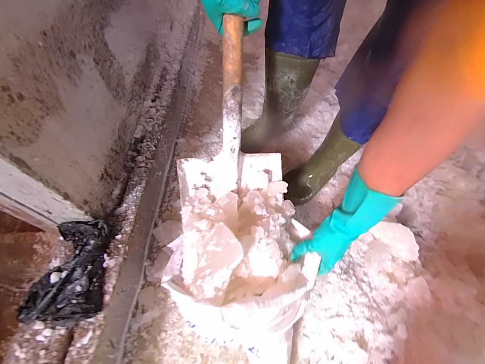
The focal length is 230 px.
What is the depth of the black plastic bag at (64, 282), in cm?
43.5
